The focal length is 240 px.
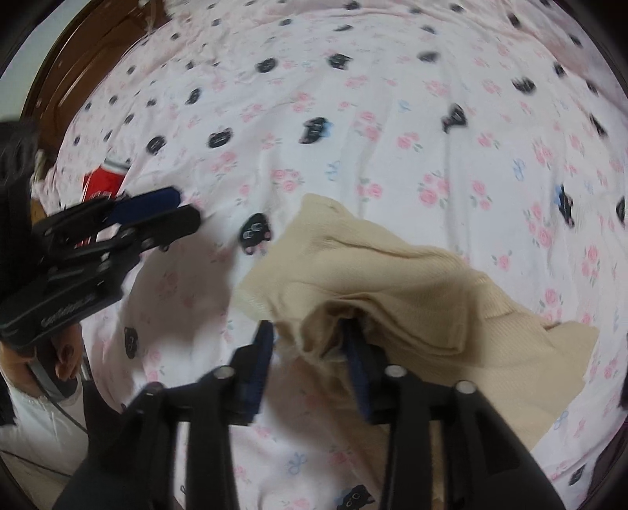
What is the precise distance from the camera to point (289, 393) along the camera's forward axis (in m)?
0.14

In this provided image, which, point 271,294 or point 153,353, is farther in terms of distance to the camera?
point 153,353

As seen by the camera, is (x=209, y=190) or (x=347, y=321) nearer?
(x=347, y=321)

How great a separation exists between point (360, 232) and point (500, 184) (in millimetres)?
117

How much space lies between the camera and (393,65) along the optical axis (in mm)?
188

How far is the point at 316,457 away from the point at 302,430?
0.02 meters

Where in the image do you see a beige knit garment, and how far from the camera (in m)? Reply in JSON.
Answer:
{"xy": [424, 290], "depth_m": 0.114}

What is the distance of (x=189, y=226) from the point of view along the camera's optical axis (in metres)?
0.13

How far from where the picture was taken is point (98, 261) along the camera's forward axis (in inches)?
3.39

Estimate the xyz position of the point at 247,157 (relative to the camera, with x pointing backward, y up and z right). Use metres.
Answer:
(-0.211, 0.103, -0.057)

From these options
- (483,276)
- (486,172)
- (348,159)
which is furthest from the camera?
(348,159)

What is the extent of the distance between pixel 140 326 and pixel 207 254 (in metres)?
0.11

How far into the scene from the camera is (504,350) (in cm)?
9.1

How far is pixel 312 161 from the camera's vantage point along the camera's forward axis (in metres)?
0.19

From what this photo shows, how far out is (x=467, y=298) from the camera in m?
0.10

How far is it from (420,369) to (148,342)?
0.746 feet

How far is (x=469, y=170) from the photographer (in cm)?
13.9

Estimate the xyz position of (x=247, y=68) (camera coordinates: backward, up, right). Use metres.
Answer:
(-0.272, 0.302, -0.091)

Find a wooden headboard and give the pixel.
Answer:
[71,71]
